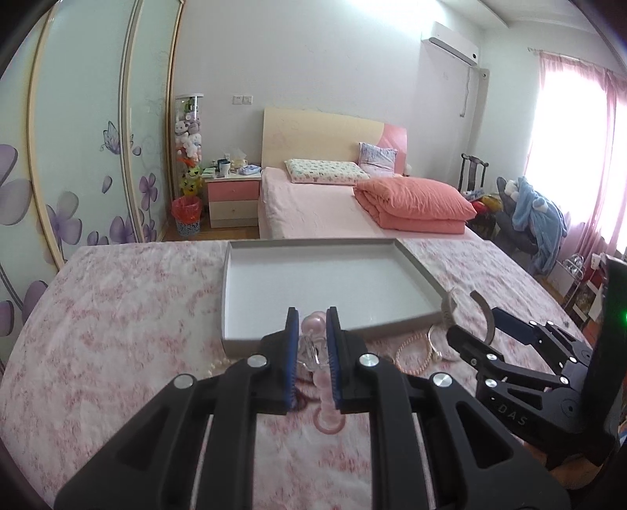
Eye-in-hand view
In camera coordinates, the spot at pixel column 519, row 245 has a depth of 1466 millimeters.
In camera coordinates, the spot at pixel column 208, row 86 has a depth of 1601 millimeters.
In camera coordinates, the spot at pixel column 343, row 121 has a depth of 2033 millimeters.
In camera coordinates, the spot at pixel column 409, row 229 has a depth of 1315 millimeters.
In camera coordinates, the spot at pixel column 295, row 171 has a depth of 1811 millimeters.
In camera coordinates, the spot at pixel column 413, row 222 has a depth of 1297 millimeters.
